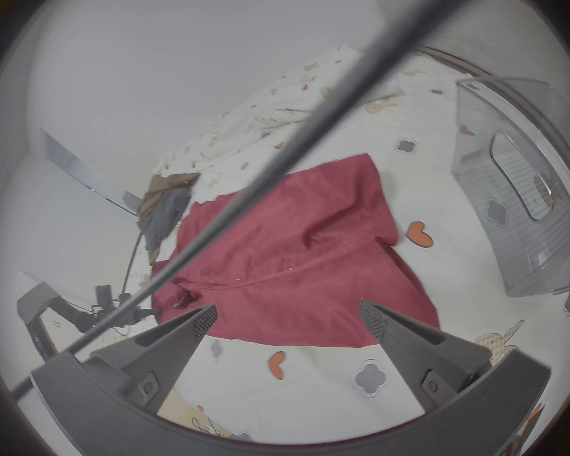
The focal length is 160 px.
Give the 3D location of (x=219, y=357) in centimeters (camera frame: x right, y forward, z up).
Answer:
(-12.7, 25.3, -24.9)

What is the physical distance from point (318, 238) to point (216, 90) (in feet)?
3.741

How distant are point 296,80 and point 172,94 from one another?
856mm

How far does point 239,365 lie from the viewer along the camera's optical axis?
0.744 ft

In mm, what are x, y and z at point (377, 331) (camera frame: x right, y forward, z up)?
(51, 74, -58)

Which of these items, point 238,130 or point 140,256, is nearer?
point 238,130

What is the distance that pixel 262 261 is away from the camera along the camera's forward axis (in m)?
0.286

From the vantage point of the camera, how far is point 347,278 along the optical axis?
18.0cm

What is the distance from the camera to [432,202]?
0.600 ft

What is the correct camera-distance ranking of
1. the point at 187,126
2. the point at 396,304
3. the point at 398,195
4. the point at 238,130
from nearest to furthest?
the point at 396,304
the point at 398,195
the point at 238,130
the point at 187,126

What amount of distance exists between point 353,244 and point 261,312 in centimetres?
16.3

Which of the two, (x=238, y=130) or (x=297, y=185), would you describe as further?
(x=238, y=130)

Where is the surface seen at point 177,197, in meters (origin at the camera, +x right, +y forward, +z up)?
(-0.467, 0.630, 0.133)

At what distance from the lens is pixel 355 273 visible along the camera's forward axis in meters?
0.178

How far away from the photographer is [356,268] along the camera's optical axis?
0.182 metres

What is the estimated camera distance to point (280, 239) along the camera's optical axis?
0.262m

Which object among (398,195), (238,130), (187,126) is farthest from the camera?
(187,126)

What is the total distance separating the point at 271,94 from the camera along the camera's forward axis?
631mm

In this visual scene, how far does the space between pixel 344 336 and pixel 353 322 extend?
0.021 m

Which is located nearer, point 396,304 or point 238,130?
point 396,304

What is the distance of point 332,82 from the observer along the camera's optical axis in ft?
1.233

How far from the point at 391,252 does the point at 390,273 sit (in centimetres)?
4.0

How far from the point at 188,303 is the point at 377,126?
1.936 ft
